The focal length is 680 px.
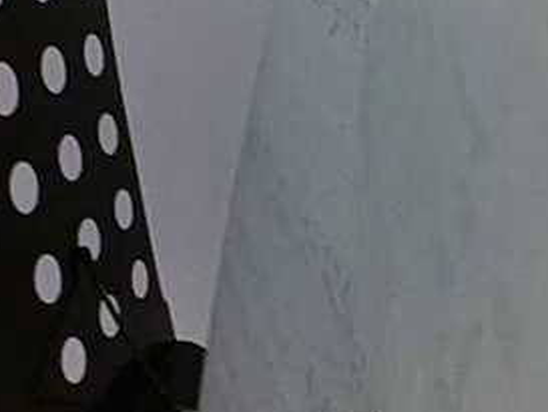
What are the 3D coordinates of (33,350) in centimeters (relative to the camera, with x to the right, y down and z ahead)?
(-10.4, 6.4, 28.1)

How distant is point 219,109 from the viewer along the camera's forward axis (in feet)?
2.295

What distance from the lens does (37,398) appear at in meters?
0.279

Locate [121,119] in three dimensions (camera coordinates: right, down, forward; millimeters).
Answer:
(-86, -46, 375)

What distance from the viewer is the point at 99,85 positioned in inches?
13.79

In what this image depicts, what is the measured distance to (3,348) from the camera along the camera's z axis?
26.0 cm

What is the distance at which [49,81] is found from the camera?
30.1 cm

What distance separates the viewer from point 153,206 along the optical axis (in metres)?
0.760

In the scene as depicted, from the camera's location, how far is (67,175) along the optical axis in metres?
0.318

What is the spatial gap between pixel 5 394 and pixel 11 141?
103mm

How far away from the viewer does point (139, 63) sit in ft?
2.286

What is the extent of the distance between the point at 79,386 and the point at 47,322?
0.039m

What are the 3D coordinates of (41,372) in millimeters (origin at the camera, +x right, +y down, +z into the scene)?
(-102, 74, 283)

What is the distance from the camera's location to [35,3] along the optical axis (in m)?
0.288
